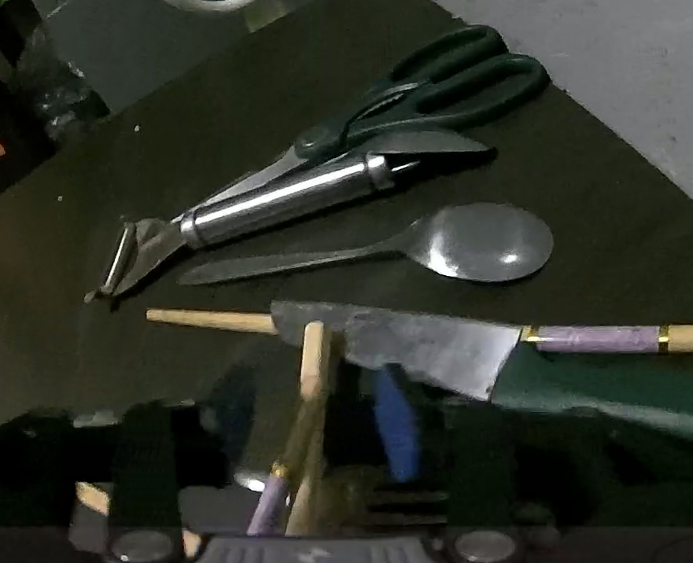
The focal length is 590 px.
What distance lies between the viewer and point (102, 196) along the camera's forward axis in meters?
0.377

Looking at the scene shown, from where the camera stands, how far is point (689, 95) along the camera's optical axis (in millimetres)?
143

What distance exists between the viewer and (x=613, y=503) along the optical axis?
0.066 m

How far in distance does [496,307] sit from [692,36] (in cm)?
10.1

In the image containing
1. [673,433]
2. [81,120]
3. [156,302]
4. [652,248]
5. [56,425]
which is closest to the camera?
[56,425]

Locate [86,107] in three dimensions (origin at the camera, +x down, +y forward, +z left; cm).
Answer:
(-50.2, 152.5, 75.5)

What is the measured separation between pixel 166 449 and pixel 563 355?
0.383 feet

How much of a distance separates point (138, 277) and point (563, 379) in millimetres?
208

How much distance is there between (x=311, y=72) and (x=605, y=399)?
11.32 inches

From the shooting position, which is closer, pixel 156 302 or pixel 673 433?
pixel 673 433

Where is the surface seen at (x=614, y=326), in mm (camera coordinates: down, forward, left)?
(13, 150, -75)

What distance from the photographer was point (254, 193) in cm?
26.1

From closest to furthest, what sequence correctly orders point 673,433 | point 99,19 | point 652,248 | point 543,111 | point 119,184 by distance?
point 673,433
point 652,248
point 543,111
point 119,184
point 99,19

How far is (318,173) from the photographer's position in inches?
9.62

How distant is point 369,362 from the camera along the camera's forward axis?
0.594 feet

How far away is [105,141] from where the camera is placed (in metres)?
0.450

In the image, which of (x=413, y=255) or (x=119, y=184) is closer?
(x=413, y=255)

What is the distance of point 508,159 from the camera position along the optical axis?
22.4cm

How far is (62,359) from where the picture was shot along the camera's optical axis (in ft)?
0.890

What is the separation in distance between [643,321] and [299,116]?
0.229m

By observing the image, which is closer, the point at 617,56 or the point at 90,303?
the point at 617,56

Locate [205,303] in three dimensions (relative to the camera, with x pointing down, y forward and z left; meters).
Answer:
(0.010, 0.247, 0.061)

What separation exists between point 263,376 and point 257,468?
1.60 inches
